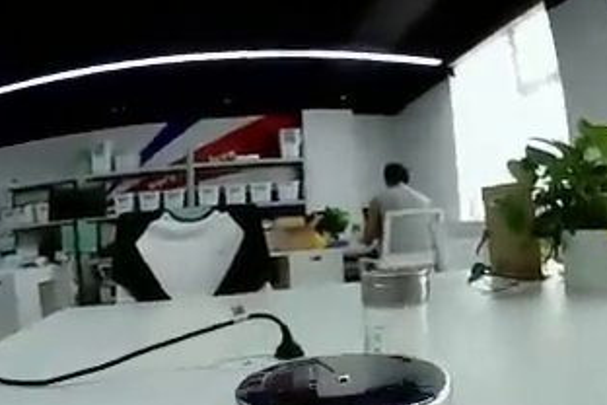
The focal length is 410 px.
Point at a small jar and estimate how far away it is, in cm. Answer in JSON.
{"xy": [393, 293], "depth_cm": 30.4}
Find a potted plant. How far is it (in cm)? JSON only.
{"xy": [598, 189], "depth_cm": 70.4}
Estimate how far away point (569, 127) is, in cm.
259.9
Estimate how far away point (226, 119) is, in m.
4.97
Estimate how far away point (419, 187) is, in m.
5.08
